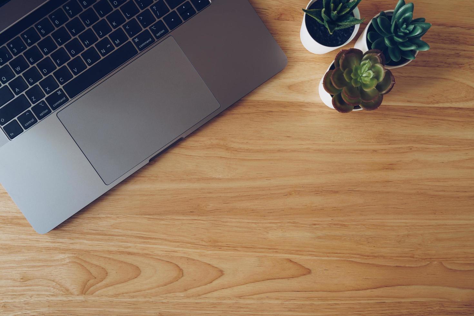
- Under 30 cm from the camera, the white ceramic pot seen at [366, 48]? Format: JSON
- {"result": false}
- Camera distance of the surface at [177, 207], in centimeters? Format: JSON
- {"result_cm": 46}
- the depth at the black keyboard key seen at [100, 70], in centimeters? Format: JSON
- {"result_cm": 43}
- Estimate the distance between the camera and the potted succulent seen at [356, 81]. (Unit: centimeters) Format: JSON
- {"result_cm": 39}
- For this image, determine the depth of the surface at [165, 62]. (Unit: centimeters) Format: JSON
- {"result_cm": 43}
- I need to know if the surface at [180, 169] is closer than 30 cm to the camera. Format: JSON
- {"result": false}
